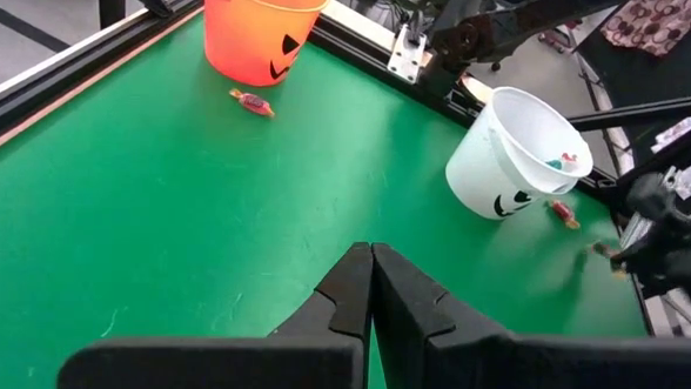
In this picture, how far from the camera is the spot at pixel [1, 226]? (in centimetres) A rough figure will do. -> Roughly 27 cm from the viewpoint.
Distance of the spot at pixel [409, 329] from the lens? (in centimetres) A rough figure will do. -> About 7 cm from the camera.
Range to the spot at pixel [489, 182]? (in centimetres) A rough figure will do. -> Estimated at 45 cm.
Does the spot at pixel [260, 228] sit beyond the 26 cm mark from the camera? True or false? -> True
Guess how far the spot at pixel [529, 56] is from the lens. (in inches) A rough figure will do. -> I'd say 138 in.
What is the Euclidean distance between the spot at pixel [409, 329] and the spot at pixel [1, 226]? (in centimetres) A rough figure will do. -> About 34 cm, straight-line.
